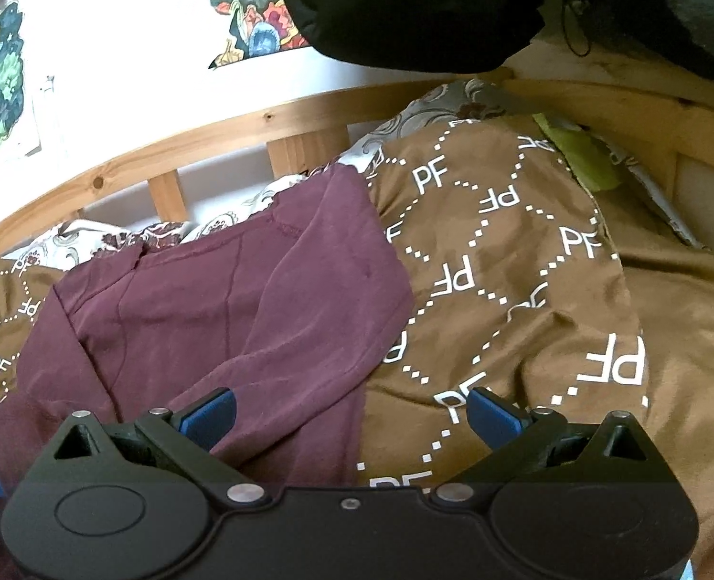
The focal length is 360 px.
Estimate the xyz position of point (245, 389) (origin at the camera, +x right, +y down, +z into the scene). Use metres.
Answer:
(-0.075, 0.067, 0.225)

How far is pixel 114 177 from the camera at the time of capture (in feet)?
1.422

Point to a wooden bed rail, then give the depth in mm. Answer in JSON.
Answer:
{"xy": [204, 132], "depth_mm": 443}

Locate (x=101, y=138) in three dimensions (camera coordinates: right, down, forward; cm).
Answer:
(-43.1, -26.3, 44.9)

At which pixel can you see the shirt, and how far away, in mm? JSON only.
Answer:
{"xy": [232, 300], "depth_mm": 290}

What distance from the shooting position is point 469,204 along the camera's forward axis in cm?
26.4

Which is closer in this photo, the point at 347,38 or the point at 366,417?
the point at 366,417

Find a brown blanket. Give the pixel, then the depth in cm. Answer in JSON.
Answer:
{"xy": [514, 261], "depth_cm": 21.8}

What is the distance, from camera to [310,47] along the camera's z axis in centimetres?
46.8

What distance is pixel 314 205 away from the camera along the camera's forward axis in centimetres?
34.4

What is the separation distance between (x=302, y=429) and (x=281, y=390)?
0.114ft

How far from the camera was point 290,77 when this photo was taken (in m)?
0.484

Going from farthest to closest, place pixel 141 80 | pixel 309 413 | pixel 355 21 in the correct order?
pixel 141 80, pixel 355 21, pixel 309 413

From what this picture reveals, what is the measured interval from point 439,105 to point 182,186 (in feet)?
1.257

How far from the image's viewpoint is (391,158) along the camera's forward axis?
12.22 inches

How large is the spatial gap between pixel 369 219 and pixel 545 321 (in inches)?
6.71

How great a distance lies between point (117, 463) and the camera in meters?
0.055

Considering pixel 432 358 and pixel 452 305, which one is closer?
pixel 432 358

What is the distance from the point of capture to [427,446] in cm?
17.7

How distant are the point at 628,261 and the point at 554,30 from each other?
26.8 centimetres
